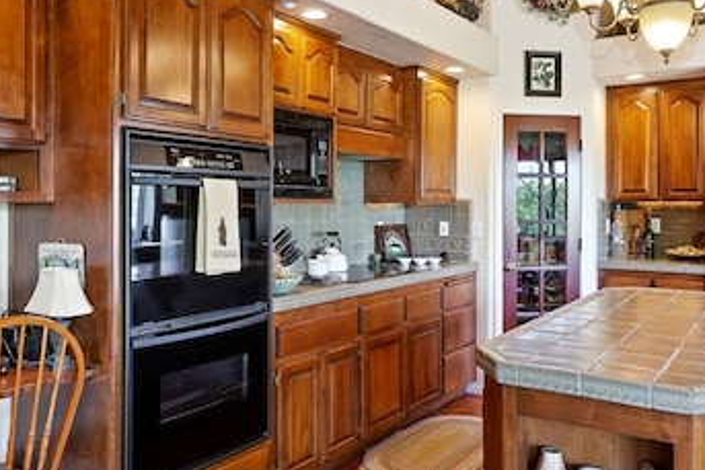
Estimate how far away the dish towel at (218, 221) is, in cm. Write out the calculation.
Edge pixels: (217, 177), (217, 274)
True size ≈ 37.9 cm
Size in pixels = 274 - 177 = 97 px
Focal length ≈ 650 px
Distance from the camera = focal length * true size / size in pixels = 650 * 37.9 / 97 = 254.0 cm
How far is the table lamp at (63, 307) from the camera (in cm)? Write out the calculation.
Edge pixels: (58, 266), (58, 366)
True size ≈ 33.2 cm
Size in pixels = 366 - 266 = 100 px
Distance from the camera = focal length * true size / size in pixels = 650 * 33.2 / 100 = 215.8 cm
